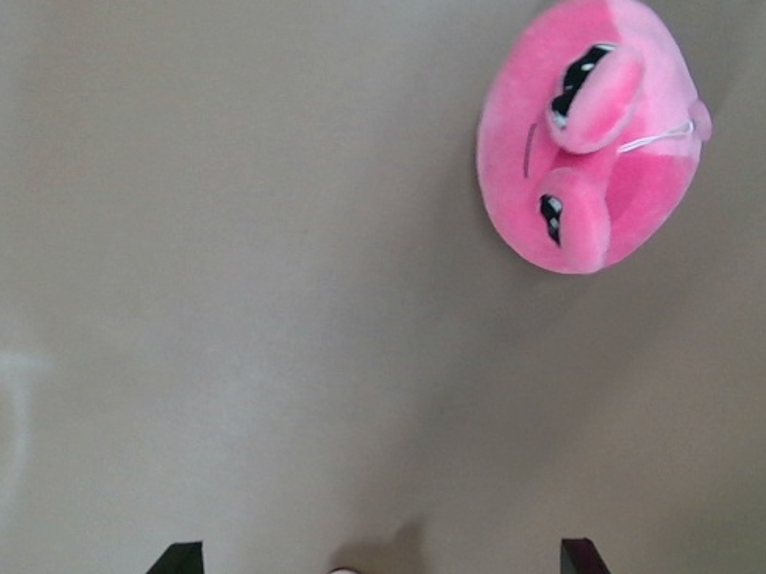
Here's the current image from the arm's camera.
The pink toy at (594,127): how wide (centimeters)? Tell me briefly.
Side to side, the width of the pink toy at (594,127) is about 14.6 cm.
